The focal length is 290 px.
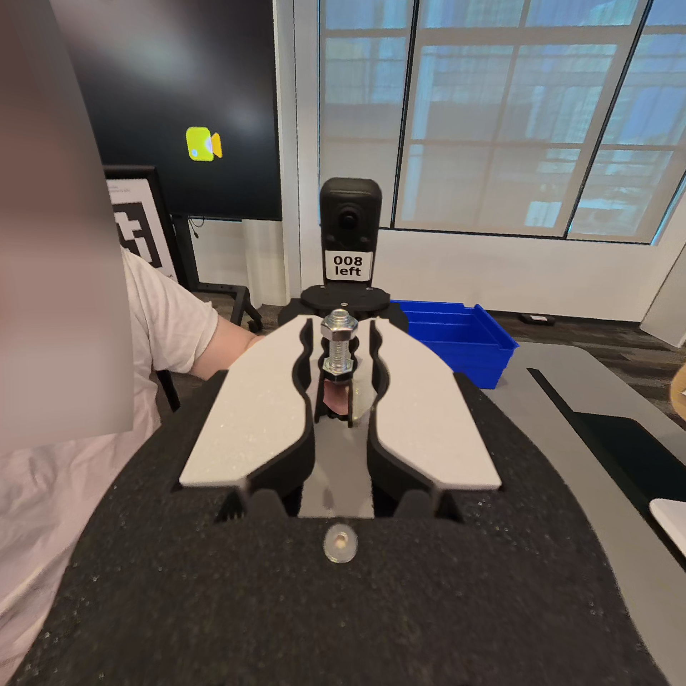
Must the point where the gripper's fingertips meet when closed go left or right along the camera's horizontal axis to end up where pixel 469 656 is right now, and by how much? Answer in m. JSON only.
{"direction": "right", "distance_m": 0.017}

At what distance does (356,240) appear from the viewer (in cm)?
22.5

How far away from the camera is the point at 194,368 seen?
1.442ft

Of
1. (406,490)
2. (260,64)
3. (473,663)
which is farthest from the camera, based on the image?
(260,64)

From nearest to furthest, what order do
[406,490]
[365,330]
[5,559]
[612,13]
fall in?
[406,490]
[365,330]
[5,559]
[612,13]

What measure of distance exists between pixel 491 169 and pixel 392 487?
3099mm

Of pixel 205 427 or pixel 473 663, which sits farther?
pixel 205 427

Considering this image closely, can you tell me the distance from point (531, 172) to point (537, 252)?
666 mm

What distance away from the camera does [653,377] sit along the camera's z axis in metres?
2.02

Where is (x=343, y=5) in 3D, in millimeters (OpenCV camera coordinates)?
(4, -2491, 2125)

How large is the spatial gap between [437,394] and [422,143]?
2.98 metres

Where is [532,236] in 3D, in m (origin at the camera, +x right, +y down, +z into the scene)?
(1.740, -0.977, 2.637)

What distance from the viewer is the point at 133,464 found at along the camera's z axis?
6.4cm

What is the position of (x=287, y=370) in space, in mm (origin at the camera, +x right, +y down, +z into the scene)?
(-18, 9, 93)

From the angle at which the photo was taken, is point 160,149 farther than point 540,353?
Yes

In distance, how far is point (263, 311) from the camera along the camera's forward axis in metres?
2.79

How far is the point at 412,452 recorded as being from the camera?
0.224 ft

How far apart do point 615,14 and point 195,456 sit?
11.556 feet

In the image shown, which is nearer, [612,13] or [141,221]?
[141,221]

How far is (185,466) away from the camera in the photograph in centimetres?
6.4

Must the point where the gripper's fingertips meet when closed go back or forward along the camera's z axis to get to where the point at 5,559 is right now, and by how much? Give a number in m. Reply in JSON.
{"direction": "forward", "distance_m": 0.099}

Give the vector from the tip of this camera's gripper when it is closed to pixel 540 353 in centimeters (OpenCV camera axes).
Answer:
(47.3, 3.5, 54.6)

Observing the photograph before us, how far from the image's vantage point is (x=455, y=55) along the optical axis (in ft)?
7.12

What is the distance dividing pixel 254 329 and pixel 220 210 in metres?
1.01

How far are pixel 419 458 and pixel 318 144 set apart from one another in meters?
2.98

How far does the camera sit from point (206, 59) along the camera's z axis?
4.151ft

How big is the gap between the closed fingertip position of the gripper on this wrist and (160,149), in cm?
184.2
